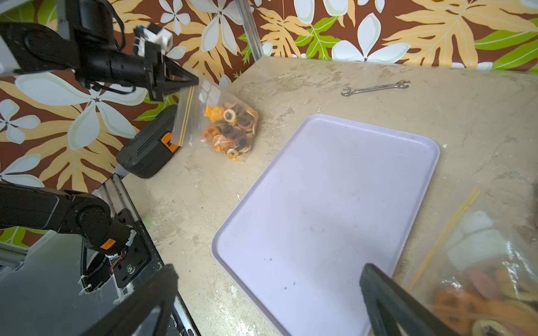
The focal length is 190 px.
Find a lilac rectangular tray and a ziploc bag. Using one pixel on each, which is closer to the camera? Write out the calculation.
Lilac rectangular tray: at (324, 216), depth ≈ 32.8 cm
Ziploc bag: at (471, 279), depth ≈ 22.7 cm
Comparison: 22.7 < 32.8
Answer: ziploc bag
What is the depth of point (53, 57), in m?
0.278
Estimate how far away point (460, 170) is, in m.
0.302
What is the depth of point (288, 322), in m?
0.259
